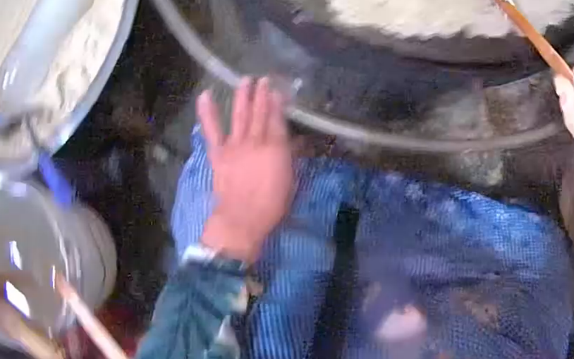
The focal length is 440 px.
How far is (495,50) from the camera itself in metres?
0.45

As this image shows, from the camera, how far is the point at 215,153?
0.42 m

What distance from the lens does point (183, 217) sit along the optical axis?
0.53 meters

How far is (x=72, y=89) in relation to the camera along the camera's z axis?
0.73 meters

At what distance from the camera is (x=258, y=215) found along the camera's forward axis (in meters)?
0.39

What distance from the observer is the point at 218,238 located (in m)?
0.39

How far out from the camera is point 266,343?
0.41 m

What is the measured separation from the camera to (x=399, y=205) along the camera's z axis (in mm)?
653
